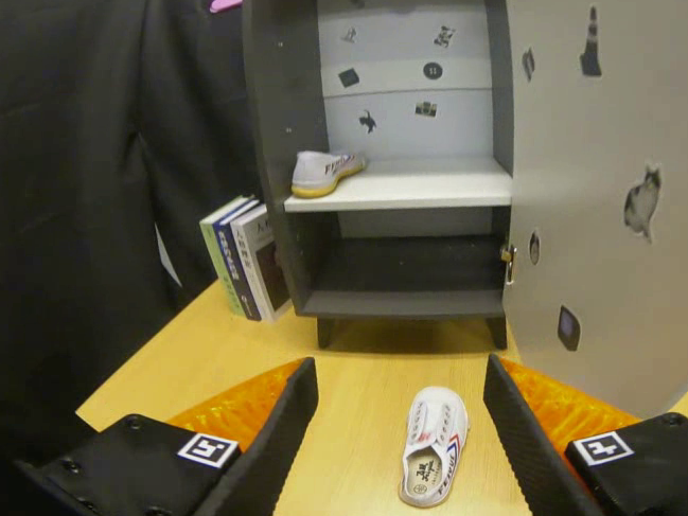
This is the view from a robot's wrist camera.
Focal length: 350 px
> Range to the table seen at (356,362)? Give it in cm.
59.2cm
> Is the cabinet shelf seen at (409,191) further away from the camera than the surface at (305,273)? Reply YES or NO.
NO
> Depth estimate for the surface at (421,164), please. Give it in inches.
24.3in
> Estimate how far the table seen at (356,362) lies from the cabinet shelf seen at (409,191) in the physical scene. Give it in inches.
13.8in
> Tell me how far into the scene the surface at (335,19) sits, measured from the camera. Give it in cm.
54.3cm
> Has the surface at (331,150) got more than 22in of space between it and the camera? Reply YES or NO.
YES
